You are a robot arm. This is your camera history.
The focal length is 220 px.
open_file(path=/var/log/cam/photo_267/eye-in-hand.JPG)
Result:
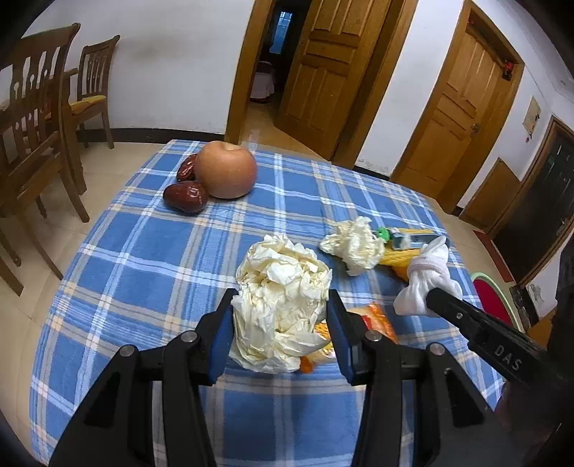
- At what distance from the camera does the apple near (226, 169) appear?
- Looks like 22.2 centimetres.
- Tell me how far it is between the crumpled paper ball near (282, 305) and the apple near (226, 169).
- The distance is about 17.2 centimetres.
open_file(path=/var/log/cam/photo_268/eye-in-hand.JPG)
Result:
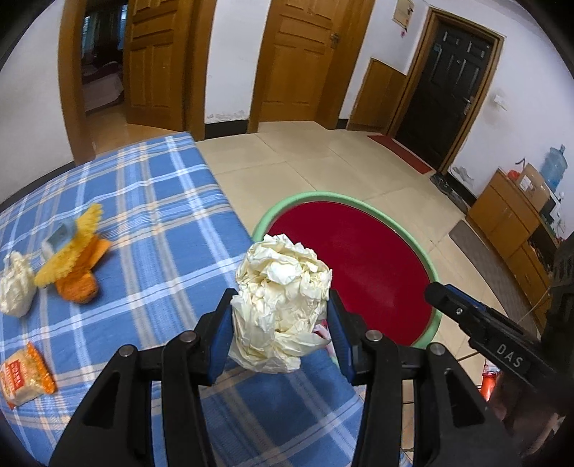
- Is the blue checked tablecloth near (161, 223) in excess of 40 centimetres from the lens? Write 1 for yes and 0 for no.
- 0
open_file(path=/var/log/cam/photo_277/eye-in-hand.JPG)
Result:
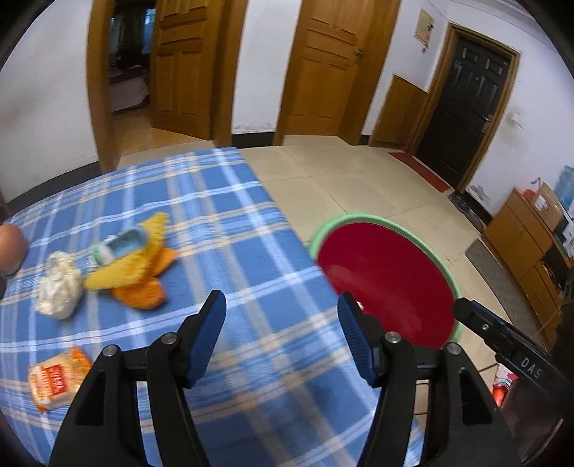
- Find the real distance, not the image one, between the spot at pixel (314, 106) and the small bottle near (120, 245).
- Approximately 207.0 centimetres.
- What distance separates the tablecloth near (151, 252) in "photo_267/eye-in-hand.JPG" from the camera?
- Approximately 18.2 centimetres.
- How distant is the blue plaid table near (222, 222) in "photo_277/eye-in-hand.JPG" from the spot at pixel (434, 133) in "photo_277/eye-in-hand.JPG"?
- 296.9 centimetres or so.
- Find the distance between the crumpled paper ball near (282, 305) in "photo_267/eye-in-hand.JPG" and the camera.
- The camera is 9.8 centimetres from the crumpled paper ball near (282, 305) in "photo_267/eye-in-hand.JPG".
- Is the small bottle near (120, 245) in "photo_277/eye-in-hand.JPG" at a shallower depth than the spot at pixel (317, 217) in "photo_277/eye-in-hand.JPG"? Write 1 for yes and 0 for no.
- 1
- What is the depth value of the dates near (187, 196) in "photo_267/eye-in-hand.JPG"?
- 21.3 centimetres, roughly.
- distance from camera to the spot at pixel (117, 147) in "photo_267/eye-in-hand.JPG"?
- Its depth is about 128.2 centimetres.
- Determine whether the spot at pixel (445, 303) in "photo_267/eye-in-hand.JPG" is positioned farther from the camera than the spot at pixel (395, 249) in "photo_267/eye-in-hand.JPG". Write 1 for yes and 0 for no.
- 0
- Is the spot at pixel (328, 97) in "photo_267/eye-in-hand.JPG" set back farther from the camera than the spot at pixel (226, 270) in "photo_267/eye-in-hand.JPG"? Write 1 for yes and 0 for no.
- 1
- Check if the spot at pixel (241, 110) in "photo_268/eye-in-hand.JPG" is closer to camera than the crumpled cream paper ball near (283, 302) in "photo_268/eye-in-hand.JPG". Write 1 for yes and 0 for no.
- 0
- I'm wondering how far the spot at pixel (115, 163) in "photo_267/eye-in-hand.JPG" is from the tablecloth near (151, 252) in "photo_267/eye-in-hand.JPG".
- Straight line: 151.7 centimetres.
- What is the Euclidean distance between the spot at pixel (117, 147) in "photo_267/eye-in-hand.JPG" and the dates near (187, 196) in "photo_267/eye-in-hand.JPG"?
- Roughly 177.5 centimetres.
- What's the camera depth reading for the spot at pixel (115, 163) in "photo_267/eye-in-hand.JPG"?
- Roughly 114.1 centimetres.
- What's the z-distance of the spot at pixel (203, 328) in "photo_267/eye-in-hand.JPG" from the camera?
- 8.2 centimetres from the camera.
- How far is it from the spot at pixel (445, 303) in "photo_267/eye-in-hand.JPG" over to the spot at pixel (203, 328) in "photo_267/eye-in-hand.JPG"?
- Estimated: 16.4 centimetres.
